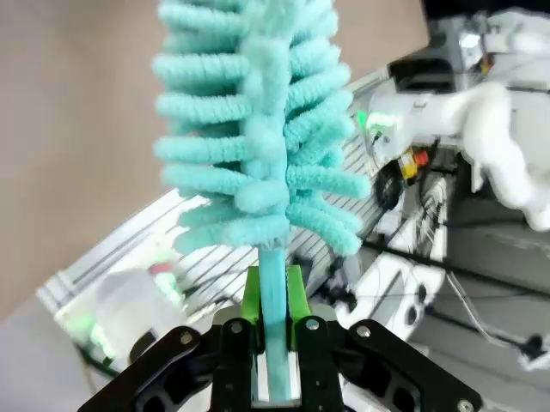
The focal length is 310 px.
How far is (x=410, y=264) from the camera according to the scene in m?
1.022

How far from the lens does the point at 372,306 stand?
891 mm

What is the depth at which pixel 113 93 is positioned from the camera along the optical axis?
29.6 cm

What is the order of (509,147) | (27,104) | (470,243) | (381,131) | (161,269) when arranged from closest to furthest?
1. (27,104)
2. (161,269)
3. (509,147)
4. (381,131)
5. (470,243)

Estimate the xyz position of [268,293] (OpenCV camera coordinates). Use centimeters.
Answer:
(-0.3, 3.0, 11.2)

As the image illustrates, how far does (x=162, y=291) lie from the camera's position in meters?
0.465

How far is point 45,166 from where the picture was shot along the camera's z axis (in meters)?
0.263

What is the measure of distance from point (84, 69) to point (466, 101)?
2.635ft

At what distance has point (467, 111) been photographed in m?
0.662

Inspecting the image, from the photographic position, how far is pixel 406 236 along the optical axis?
0.958 metres

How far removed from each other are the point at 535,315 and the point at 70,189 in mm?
3260

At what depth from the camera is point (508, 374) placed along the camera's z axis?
175.4 cm

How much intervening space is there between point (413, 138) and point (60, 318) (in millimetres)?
923

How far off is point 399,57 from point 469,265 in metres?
2.850

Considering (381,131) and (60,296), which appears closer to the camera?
(60,296)

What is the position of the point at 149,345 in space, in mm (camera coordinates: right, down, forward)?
(-152, 162, 329)

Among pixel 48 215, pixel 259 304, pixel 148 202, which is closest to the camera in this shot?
pixel 259 304

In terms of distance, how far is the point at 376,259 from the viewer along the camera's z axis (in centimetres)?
86.4

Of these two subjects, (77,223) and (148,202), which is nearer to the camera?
(77,223)

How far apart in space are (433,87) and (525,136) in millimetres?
1212

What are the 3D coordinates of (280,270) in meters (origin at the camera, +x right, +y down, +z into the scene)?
(0.002, 0.022, 0.111)

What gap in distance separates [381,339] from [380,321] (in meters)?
0.961

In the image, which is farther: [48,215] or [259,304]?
[48,215]
